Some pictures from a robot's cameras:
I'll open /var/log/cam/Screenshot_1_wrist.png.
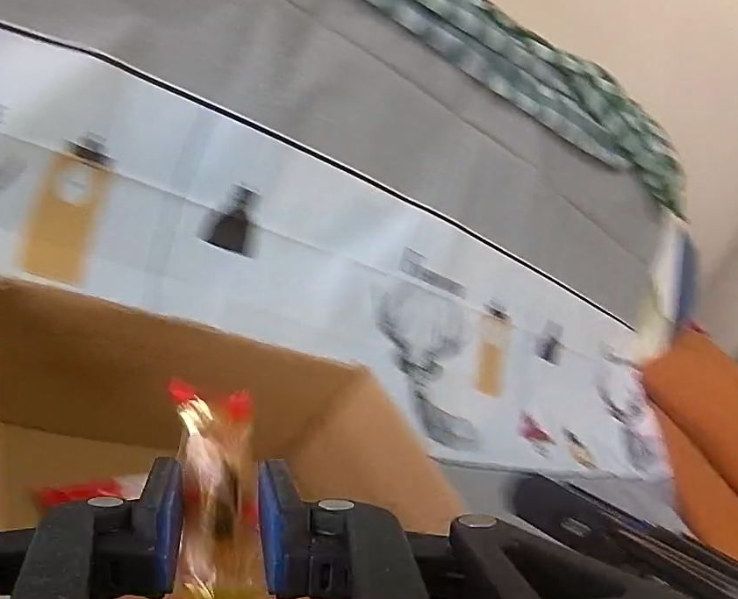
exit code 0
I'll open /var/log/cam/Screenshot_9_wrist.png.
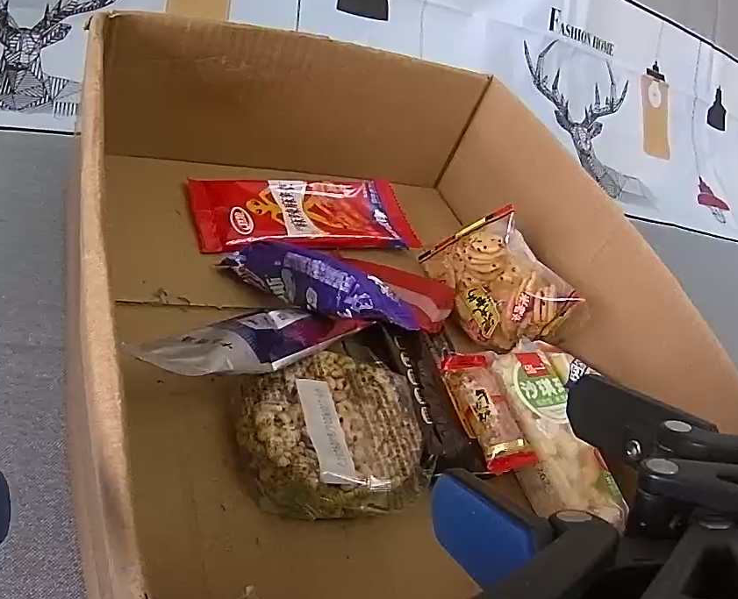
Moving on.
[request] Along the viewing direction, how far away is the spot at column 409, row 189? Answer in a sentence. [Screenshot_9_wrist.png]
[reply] That's 20 inches.
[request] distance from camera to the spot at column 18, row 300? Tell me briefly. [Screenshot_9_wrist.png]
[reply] Close to 13 inches.
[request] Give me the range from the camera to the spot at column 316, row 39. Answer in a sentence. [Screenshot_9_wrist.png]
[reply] The depth is 15 inches.
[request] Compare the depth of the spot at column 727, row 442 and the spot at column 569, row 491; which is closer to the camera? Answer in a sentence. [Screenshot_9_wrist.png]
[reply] That would be the spot at column 727, row 442.
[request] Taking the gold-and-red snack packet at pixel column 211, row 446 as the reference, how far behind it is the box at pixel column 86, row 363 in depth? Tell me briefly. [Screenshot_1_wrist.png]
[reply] Around 8 inches, I think.
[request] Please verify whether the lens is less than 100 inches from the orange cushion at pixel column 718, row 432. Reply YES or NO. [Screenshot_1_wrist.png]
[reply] YES
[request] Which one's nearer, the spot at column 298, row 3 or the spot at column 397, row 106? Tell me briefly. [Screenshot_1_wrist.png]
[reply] Looks like the spot at column 298, row 3.
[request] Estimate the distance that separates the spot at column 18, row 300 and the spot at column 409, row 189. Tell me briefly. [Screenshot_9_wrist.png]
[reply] Somewhere around 12 inches.
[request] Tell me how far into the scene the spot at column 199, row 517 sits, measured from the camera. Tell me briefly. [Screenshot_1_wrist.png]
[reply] Close to 5 inches.
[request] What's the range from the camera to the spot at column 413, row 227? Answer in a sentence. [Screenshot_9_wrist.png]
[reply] It's about 18 inches away.
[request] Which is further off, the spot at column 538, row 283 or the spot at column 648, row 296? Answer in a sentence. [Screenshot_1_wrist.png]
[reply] The spot at column 648, row 296 is farther.
